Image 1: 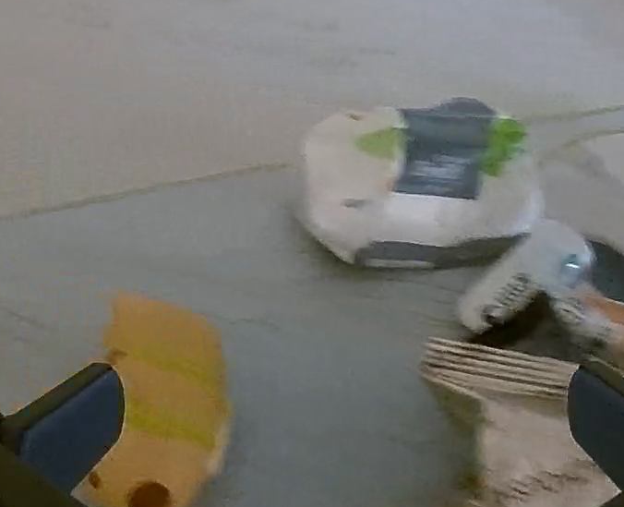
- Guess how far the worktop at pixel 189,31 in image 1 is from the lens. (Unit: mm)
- 452 mm.
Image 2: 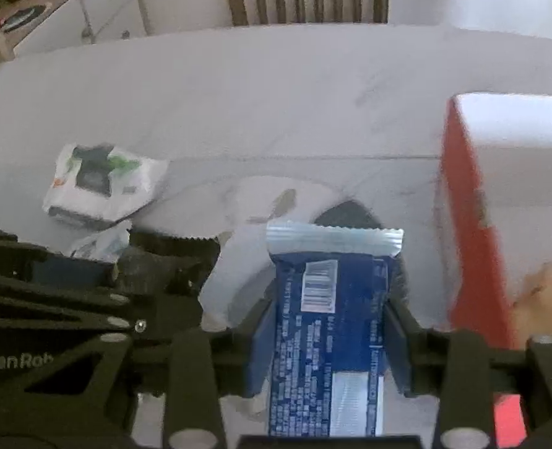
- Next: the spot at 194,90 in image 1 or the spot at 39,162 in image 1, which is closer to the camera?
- The spot at 39,162 in image 1.
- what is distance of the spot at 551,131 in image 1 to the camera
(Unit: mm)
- 407 mm.
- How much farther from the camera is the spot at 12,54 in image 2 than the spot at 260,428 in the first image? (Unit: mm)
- 479 mm.
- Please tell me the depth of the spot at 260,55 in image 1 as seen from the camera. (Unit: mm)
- 438 mm.
